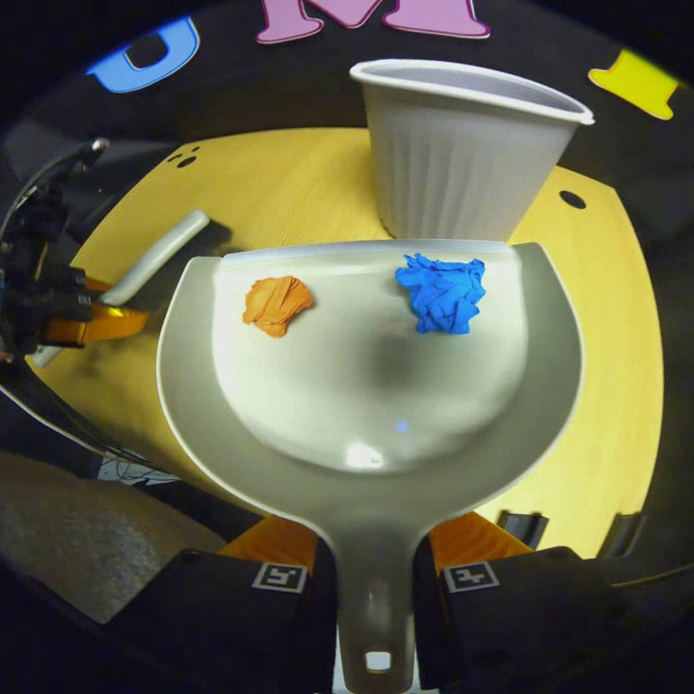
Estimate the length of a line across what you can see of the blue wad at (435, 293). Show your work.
True span ≈ 4.3 cm
Opposite edges: (405, 292), (482, 297)
Span in pixels = √((482 - 405)² + (297 - 292)²) = 77 px
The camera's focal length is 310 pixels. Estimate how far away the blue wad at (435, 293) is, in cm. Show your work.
Depth = focal length · true span / span in pixels = 310 · 4.3 / 77 = 17.3 cm
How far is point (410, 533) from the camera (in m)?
0.092
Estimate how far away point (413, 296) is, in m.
0.166
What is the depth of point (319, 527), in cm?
9.5
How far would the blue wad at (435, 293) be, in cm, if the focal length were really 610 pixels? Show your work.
Depth = focal length · true span / span in pixels = 610 · 4.3 / 77 = 34.1 cm
